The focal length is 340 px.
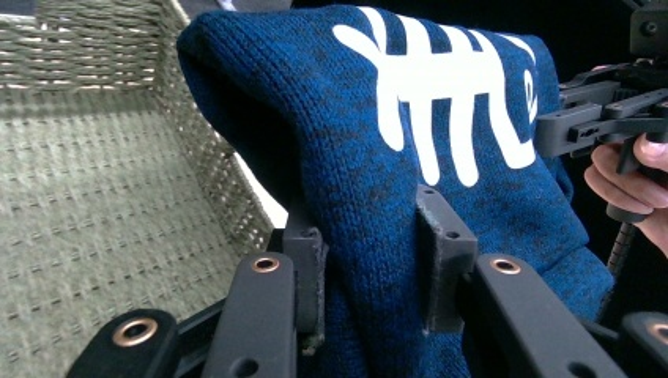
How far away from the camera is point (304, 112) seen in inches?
2.88

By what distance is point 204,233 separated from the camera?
11.55 inches

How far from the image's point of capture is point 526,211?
14.3 centimetres

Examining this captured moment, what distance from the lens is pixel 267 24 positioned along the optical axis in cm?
7.8

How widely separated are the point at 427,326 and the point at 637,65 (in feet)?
0.838

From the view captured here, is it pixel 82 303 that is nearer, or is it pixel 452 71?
pixel 452 71

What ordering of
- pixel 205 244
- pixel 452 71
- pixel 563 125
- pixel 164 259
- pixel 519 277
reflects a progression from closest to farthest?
1. pixel 519 277
2. pixel 452 71
3. pixel 563 125
4. pixel 164 259
5. pixel 205 244

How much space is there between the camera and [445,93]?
11.8cm

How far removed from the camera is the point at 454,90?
0.121m

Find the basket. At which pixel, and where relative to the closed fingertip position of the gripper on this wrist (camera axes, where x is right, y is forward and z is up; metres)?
(87, 196), offset (-0.202, 0.152, 0.001)

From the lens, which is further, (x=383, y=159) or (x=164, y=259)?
(x=164, y=259)

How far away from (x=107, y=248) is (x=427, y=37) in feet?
0.851

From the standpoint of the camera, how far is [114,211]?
26.8 cm

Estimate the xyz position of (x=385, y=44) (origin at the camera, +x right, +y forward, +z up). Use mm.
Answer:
(16, 101, 42)

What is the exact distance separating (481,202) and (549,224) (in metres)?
0.048

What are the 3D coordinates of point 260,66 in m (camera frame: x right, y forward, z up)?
(-0.015, 0.072, 0.026)

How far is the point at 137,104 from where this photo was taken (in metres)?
0.336

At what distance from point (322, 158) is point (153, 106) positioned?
33.3 centimetres
